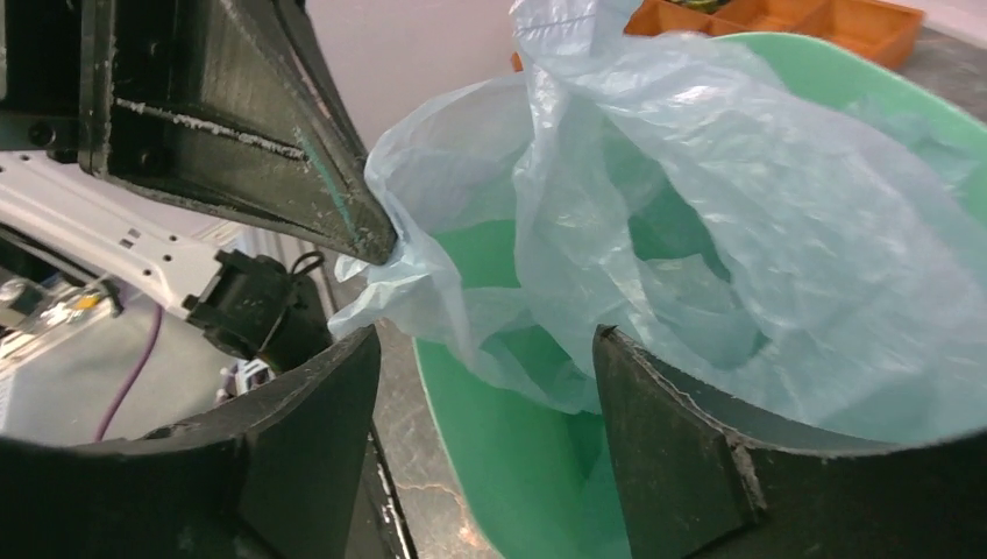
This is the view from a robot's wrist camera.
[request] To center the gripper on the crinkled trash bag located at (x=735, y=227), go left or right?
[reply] Confirmed: right.
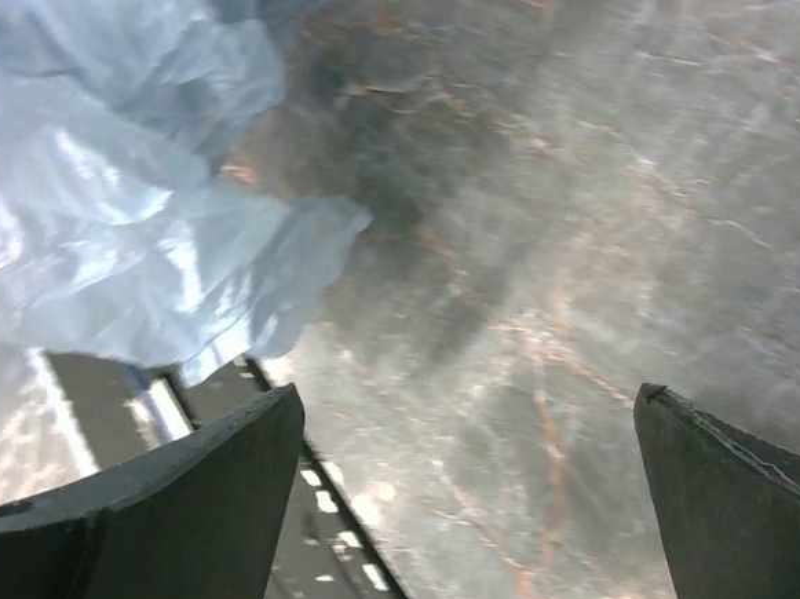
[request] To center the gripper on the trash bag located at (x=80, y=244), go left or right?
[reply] Confirmed: left.
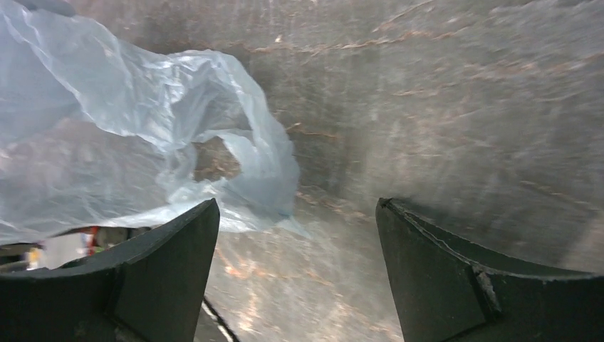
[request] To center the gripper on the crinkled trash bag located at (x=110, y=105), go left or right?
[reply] Confirmed: left.
